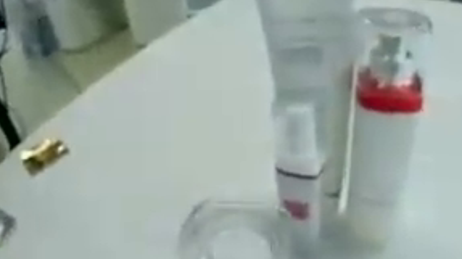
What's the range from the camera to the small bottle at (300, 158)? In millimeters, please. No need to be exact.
188 mm
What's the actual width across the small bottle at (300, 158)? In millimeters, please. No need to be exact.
25 mm
